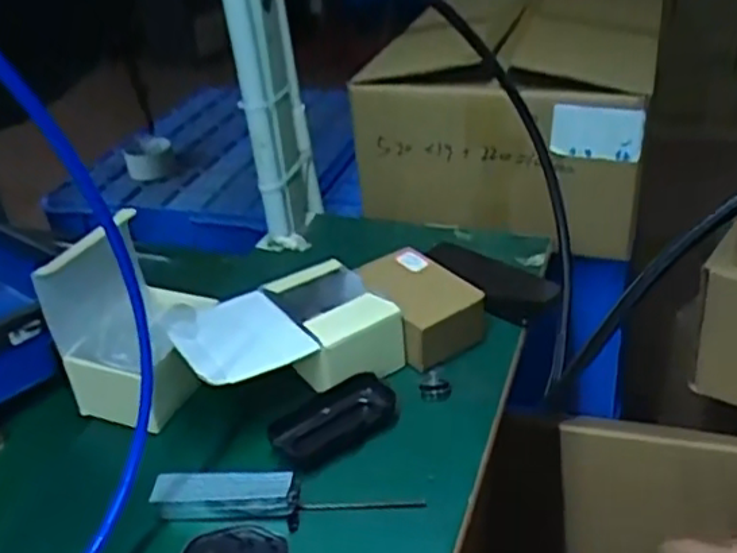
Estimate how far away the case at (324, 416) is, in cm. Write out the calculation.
Opposite edges: (279, 454), (391, 388)
Actual span ≈ 11.0 cm
Span in pixels = √((391 − 279)² + (454 − 388)²) = 130 px
Focal length ≈ 750 px
Depth = focal length × actual span ÷ span in pixels = 750 × 11.0 ÷ 130 = 63.5 cm
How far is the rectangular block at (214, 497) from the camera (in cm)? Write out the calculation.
Opposite edges: (149, 500), (298, 500)
Actual span ≈ 11.3 cm
Span in pixels = 298 − 149 = 149 px
Depth = focal length × actual span ÷ span in pixels = 750 × 11.3 ÷ 149 = 56.9 cm
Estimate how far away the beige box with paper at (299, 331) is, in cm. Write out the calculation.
Opposite edges: (191, 369), (396, 306)
Actual span ≈ 19.7 cm
Span in pixels = √((396 − 191)² + (369 − 306)²) = 214 px
Depth = focal length × actual span ÷ span in pixels = 750 × 19.7 ÷ 214 = 69.0 cm
